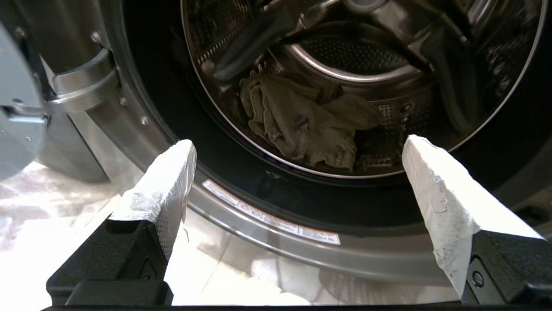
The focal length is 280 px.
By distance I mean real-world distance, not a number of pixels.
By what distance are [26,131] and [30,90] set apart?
60 millimetres

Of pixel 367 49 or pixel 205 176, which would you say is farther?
pixel 367 49

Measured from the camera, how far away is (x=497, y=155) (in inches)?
11.53

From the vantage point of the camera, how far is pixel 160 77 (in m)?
0.324

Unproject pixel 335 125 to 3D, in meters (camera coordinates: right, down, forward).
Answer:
(0.125, -0.066, 0.590)

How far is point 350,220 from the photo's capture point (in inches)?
15.85

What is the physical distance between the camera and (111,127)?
0.364 meters

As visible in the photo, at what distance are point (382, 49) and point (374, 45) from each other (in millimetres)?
23

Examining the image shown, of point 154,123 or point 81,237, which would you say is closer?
point 154,123

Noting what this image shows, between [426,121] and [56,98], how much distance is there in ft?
2.009

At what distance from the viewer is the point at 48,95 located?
0.255 m

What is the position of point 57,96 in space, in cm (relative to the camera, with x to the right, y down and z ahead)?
(-20.8, -5.7, 26.4)

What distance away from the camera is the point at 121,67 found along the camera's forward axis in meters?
0.292

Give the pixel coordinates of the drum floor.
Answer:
(377,160)

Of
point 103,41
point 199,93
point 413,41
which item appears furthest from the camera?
point 413,41

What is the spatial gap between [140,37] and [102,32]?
0.120 ft

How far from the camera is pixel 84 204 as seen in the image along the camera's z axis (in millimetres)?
690

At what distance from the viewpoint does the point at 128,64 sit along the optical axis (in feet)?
0.933
